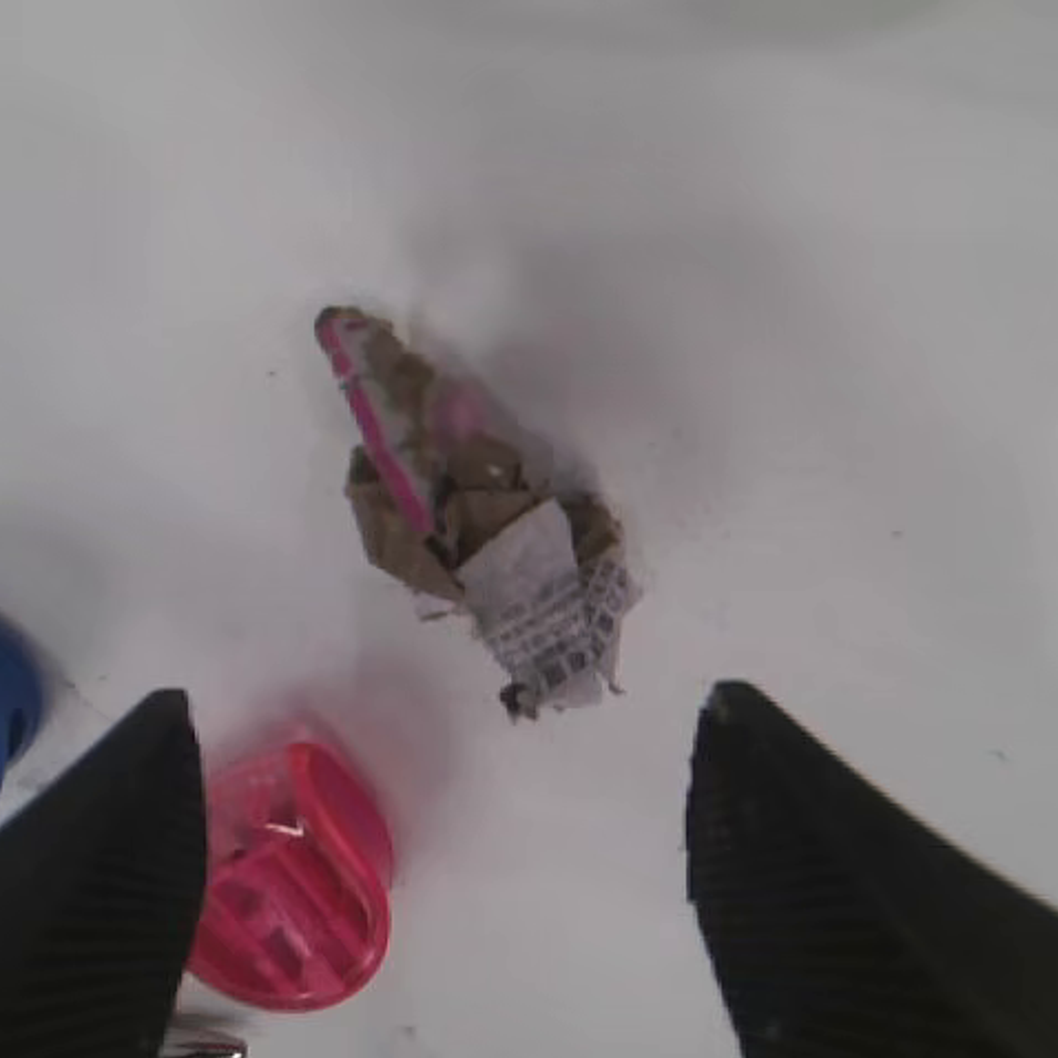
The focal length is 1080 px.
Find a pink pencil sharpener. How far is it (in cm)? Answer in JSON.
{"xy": [293, 875], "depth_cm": 17.3}
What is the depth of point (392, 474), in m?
0.142
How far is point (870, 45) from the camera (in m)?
0.149
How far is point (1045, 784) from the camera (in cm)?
18.5
